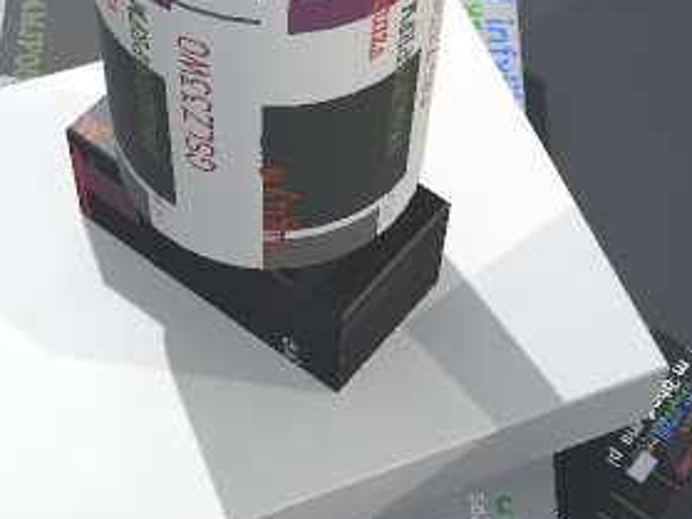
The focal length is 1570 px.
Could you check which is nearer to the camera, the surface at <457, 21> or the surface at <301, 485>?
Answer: the surface at <301, 485>
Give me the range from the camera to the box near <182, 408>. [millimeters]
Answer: 377 mm
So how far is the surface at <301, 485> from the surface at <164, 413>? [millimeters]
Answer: 37 mm
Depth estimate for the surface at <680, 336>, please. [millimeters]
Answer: 468 mm
